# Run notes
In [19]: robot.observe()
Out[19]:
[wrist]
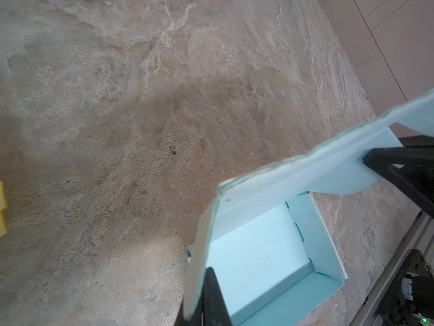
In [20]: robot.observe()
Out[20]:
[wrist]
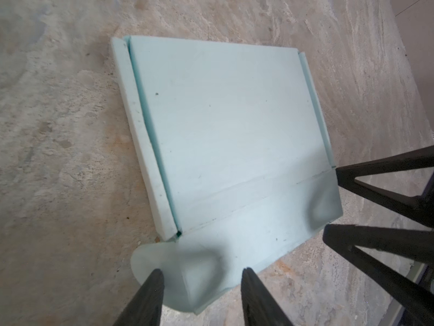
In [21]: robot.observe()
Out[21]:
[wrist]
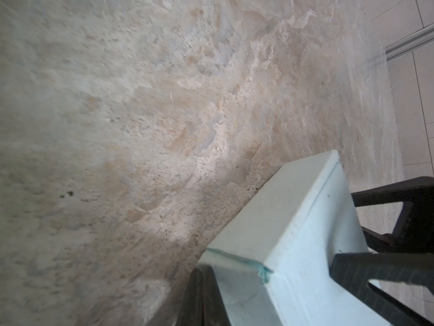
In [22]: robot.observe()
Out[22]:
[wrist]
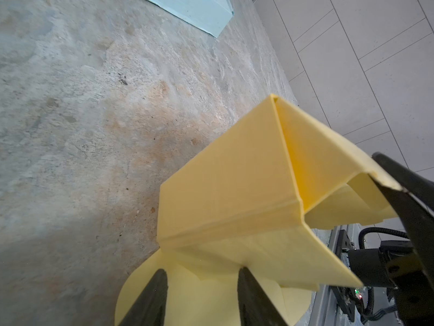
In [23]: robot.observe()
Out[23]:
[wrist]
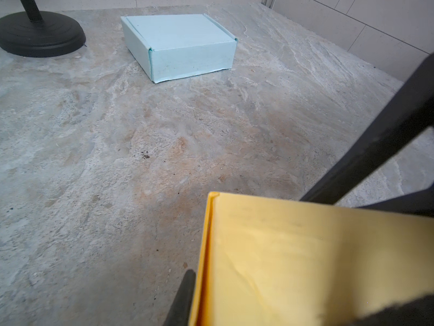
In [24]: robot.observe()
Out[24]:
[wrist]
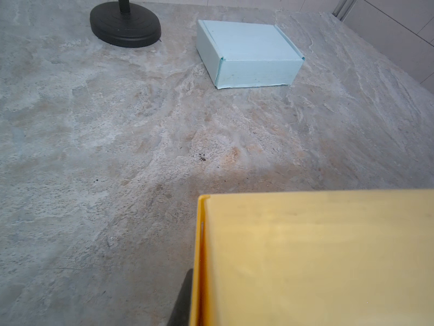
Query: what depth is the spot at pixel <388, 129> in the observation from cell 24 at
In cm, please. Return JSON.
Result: {"result_cm": 35.0}
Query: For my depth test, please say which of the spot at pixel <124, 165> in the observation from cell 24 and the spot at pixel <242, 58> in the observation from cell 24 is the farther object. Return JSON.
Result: {"result": "spot at pixel <242, 58> in the observation from cell 24"}
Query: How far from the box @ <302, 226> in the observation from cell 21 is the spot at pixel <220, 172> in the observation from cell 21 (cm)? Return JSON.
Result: {"result_cm": 5.3}
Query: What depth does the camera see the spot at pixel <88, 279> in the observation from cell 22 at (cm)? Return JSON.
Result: {"result_cm": 9.5}
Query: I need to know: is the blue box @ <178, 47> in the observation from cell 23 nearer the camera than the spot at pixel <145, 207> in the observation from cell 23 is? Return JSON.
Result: {"result": false}
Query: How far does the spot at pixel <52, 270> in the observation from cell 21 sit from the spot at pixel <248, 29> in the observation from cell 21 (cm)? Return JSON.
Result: {"result_cm": 19.4}
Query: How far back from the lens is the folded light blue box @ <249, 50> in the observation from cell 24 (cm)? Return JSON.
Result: {"result_cm": 29.3}
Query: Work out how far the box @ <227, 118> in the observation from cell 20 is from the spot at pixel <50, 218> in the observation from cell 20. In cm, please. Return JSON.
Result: {"result_cm": 11.9}
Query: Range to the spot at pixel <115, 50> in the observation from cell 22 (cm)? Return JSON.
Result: {"result_cm": 16.6}
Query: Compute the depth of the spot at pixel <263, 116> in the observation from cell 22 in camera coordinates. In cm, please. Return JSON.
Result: {"result_cm": 8.3}
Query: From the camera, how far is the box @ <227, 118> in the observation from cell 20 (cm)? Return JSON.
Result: {"result_cm": 12.0}
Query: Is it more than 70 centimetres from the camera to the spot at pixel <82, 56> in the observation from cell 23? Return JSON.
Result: {"result": false}
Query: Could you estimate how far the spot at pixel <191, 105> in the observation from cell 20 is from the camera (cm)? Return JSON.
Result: {"result_cm": 10.9}
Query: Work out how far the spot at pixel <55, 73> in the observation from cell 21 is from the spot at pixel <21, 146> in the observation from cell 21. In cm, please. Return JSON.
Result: {"result_cm": 3.0}
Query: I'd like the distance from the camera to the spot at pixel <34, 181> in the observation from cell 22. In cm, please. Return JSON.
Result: {"result_cm": 9.3}
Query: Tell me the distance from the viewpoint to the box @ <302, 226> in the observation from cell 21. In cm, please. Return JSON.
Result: {"result_cm": 9.2}
